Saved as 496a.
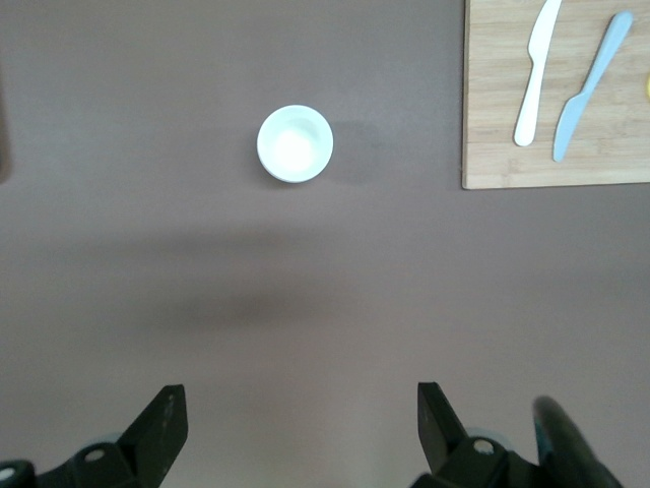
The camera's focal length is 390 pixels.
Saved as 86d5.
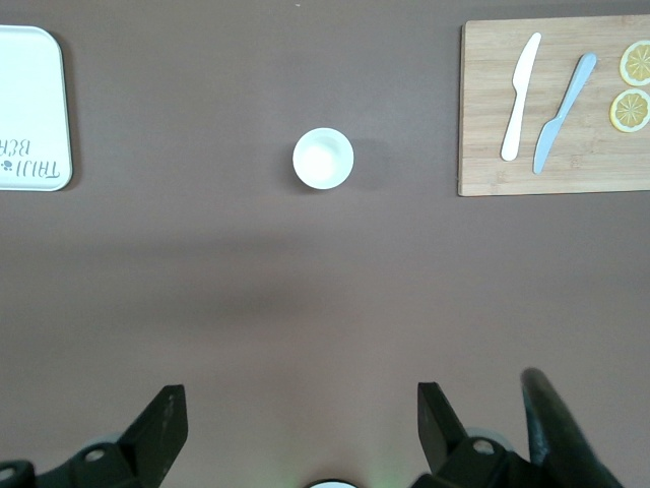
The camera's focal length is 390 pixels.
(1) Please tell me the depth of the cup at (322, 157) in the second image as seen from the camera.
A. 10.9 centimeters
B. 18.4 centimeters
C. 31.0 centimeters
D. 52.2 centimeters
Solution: D
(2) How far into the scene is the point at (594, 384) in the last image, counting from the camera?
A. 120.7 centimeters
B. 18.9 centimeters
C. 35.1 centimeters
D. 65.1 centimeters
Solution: D
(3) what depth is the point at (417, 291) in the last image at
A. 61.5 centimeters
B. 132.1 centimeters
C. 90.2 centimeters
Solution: A
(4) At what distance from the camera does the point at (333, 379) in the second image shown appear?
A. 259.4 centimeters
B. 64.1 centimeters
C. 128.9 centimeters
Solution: B
